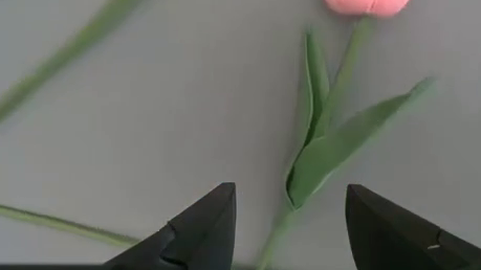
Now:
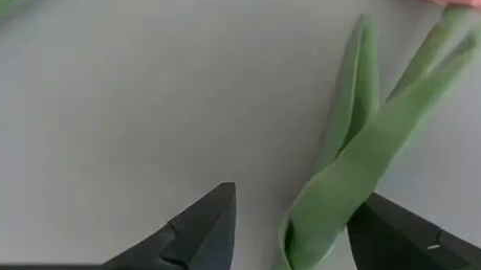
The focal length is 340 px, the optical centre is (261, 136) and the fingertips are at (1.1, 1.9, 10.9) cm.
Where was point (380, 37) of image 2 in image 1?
[319, 34]
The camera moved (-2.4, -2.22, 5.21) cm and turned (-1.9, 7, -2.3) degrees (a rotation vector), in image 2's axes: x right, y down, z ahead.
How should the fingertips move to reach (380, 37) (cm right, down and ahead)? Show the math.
Same point in image 1: (319, 34)
Lens distortion: small
Corrected for the turn = (319, 34) rotated by (1.9, -7, 2.3) degrees = (282, 25)
Disparity in x = 282 - 380 = -98 px
Pixels from centre = 282 - 261 = 21 px
Depth = (focal length * move right - pixels from centre * move ahead) / disparity = (340 * (-2.4) - 21 * 5.21) / (-98) = (-816 - 109.41) / (-98) = -925.41 / (-98) = 9.4 cm
Right of the camera = (x - centre x) * depth / focal length = (380 - 261) * 9.4 / 340 = 3.3 cm
Down from the camera = (y - centre y) * depth / focal length = (37 - 136) * 9.4 / 340 = -2.7 cm
From the fingertips = (right, down, depth) - fingertips = (3.3, -2.7, 9.4) - (1.1, 1.9, 10.9) = (2.2, -4.6, -1.5) cm
If I closed now, would that point be between the fingertips? no
